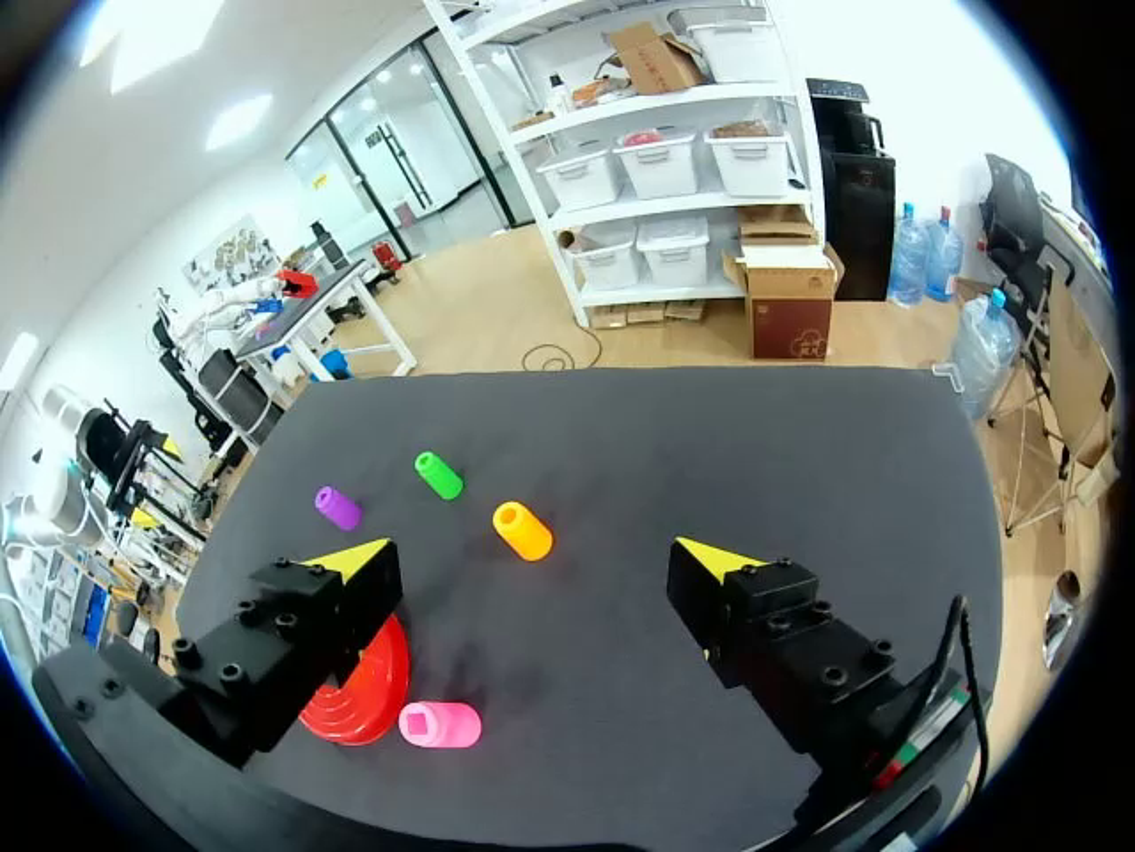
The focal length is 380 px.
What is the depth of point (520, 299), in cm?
235.8
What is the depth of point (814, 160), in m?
0.91
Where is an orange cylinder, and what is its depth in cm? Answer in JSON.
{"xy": [525, 533], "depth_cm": 29.1}
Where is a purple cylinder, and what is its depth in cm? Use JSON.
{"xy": [332, 504], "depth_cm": 39.0}
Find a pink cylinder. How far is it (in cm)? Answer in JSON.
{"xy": [428, 723], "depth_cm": 17.8}
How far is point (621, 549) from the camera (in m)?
0.29
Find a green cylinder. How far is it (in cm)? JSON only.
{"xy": [431, 465], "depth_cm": 36.8}
